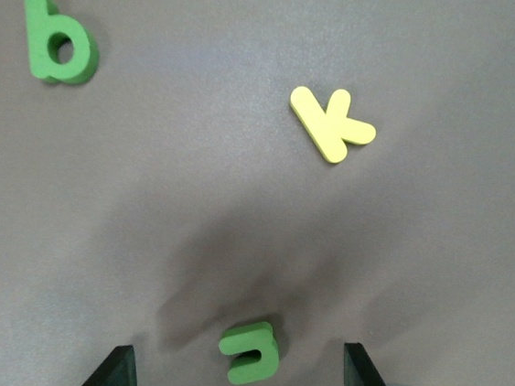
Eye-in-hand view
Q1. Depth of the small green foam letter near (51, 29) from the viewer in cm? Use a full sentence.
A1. The camera is separated from the small green foam letter near (51, 29) by 13.5 centimeters.

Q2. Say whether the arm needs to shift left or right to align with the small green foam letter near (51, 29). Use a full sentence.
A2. Compared with the jaws, the small green foam letter near (51, 29) is off to the left.

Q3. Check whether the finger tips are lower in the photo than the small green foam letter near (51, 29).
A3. Yes.

